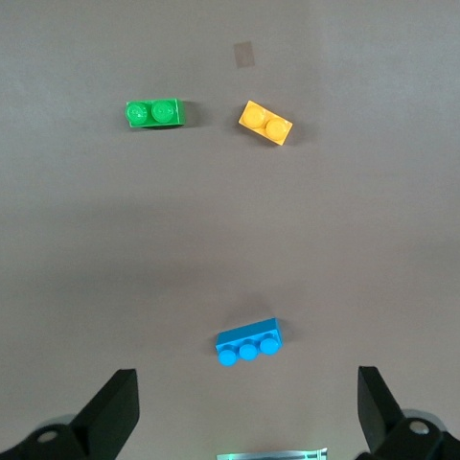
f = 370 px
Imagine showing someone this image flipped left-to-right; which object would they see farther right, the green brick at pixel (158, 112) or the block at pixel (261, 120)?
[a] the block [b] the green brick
b
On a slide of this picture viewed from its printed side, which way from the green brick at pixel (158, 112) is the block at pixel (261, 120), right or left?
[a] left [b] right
b
